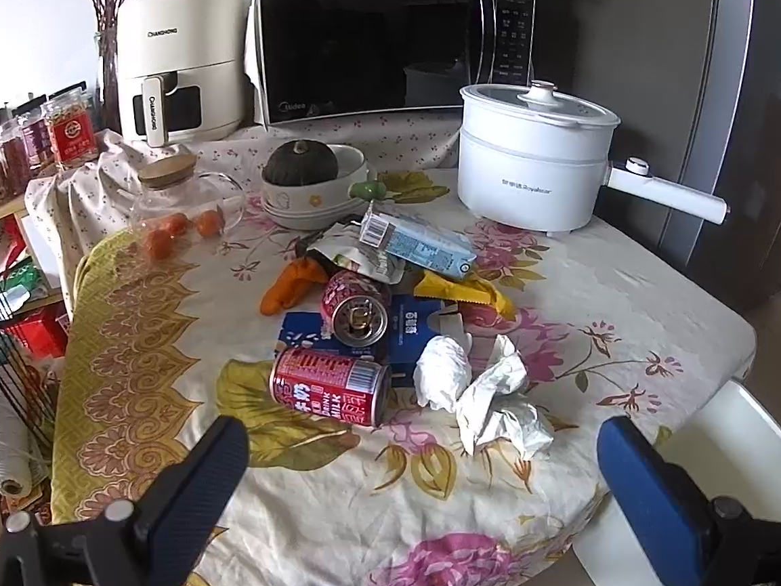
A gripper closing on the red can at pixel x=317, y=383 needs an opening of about 4.8 cm.
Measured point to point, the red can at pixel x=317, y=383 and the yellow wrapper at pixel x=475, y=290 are 18.8 cm apart.
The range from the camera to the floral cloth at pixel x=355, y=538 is 24.3 cm.
